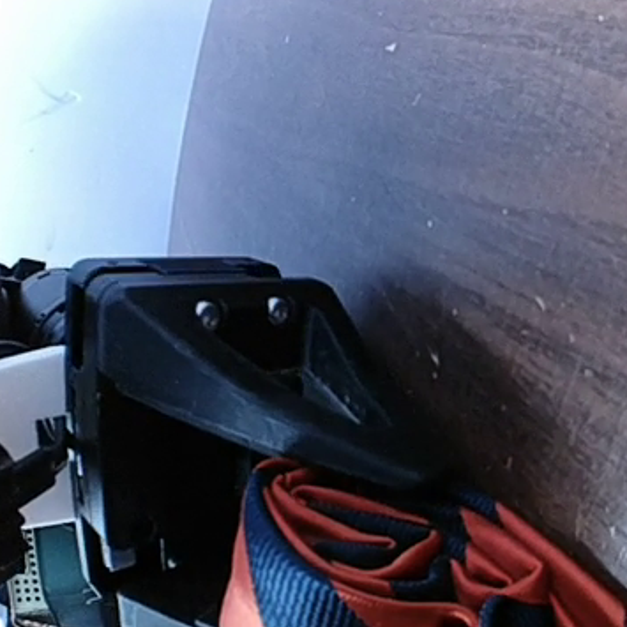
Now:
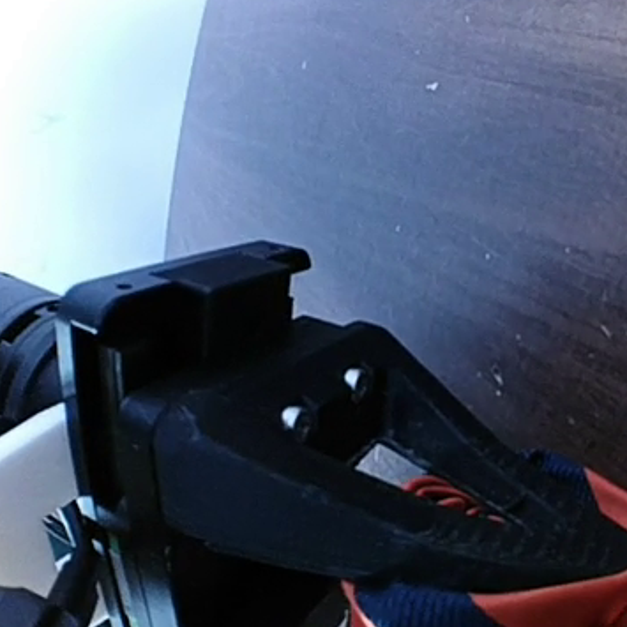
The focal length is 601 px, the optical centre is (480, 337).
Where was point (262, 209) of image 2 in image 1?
[245, 187]
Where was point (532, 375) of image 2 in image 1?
[467, 355]
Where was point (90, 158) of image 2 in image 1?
[98, 139]
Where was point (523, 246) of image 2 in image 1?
[463, 210]
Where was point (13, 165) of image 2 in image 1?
[21, 145]
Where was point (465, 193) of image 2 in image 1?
[413, 156]
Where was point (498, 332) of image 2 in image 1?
[437, 307]
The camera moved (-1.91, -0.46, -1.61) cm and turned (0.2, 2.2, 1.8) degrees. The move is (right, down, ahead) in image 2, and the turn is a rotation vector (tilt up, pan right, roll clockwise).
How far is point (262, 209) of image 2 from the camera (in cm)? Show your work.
Match in image 1: (245, 187)
Lens distortion: too large to triangulate
Depth ≈ 29.5 cm
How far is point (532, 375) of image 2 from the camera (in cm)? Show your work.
Match in image 1: (467, 355)
Lens distortion: small
Without the rotation = (467, 355) rotated by (-0.2, -2.2, -1.8) degrees = (444, 358)
Parallax in x = 444 - 532 = -88 px
Pixels from centre = 444 - 480 = -36 px
Depth = (focal length × move right - pixels from centre × move ahead) / parallax = (601 × (-1.91) - (-36) × (-1.61)) / (-88) = (-1147.91 - 57.96) / (-88) = -1205.87 / (-88) = 13.7 cm
